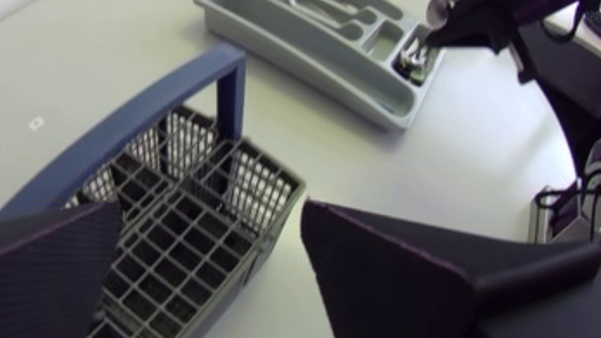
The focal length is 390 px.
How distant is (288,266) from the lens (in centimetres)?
37.9

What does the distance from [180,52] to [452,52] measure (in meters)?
0.497

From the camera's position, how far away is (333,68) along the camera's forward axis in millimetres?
570

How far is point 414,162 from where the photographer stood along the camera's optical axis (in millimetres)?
500

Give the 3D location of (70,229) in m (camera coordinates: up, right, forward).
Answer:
(-0.014, -0.048, 0.072)

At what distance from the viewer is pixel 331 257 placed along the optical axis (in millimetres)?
98

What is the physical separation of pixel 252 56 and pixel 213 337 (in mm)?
392

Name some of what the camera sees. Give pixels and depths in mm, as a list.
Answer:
- basket [175,236]: 243 mm

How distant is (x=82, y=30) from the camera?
515 mm

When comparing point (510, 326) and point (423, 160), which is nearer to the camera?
point (510, 326)

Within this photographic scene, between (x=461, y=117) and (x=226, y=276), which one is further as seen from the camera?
(x=461, y=117)

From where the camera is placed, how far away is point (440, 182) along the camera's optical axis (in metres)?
0.488

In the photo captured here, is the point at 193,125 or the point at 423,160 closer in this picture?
the point at 193,125

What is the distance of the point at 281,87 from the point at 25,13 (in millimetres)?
467

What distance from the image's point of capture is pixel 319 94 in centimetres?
53.5

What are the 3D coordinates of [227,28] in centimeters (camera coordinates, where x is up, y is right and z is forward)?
(20.3, -10.2, 53.7)

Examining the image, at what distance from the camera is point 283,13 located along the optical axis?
0.560m

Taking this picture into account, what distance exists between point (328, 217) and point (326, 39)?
49.3 centimetres
